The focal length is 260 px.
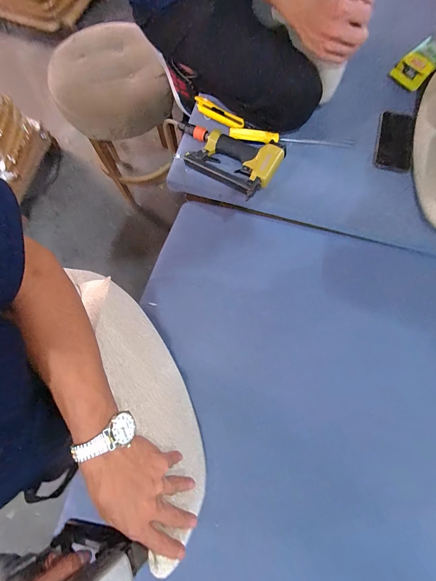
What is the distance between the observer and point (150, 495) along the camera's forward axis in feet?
1.005

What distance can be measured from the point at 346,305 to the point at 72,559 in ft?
1.917

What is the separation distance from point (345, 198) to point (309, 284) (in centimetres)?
21.6

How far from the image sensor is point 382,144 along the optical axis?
614mm

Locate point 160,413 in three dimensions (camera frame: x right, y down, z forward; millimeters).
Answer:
(-88, 189, 405)

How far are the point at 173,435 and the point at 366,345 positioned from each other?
428 mm

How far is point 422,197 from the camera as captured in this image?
1.849 ft

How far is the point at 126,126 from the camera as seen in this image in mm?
955

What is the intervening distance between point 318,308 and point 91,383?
467 mm

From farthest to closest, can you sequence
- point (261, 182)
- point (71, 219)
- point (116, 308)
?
point (71, 219)
point (261, 182)
point (116, 308)

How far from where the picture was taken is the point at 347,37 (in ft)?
1.393

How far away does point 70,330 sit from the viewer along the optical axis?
10.54 inches

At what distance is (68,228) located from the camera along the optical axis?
148.1 cm

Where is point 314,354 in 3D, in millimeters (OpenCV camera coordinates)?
(214, 141, 583)

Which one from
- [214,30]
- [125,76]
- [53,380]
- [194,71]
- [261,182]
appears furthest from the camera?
[125,76]

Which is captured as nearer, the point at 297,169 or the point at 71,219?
the point at 297,169

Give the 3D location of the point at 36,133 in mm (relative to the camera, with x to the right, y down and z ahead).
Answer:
(-985, -848, 1426)

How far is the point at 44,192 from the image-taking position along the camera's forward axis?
1.524 metres

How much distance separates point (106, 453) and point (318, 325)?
0.461 m

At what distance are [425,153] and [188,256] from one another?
1.857 feet

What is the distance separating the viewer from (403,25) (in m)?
0.692

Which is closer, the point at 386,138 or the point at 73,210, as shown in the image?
the point at 386,138

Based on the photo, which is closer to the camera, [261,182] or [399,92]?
[261,182]
